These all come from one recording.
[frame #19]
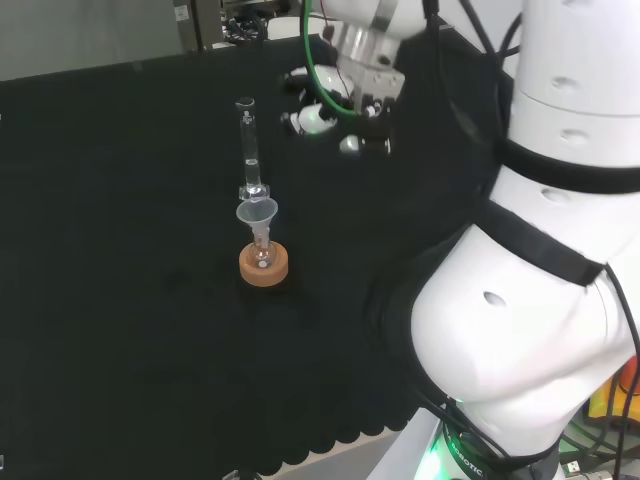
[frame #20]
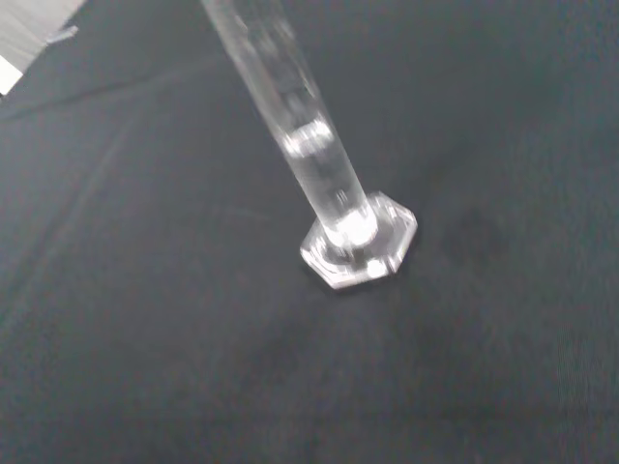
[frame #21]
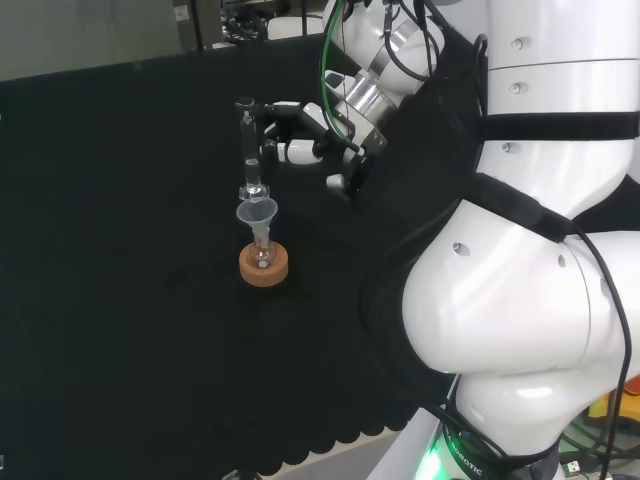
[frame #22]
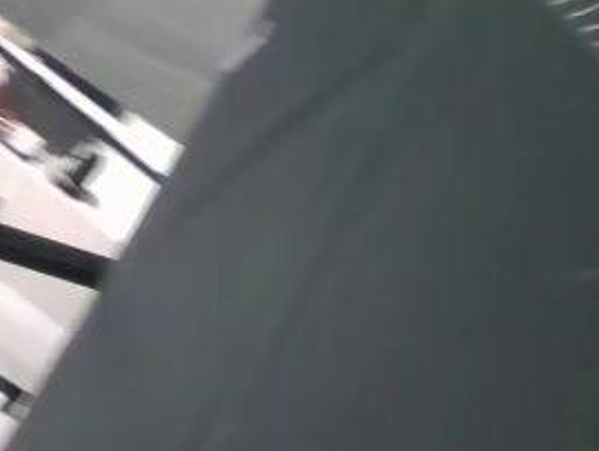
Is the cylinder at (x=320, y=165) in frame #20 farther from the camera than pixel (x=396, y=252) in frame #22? Nope.
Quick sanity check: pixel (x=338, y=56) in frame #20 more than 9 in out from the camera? Yep.
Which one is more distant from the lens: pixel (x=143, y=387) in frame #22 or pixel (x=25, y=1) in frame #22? pixel (x=25, y=1) in frame #22
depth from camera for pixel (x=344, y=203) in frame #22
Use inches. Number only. 18.0
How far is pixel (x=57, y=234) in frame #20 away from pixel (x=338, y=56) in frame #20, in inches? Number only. 9.8
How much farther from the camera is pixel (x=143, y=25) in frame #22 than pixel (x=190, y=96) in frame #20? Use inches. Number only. 73.2
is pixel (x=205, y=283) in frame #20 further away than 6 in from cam Yep.
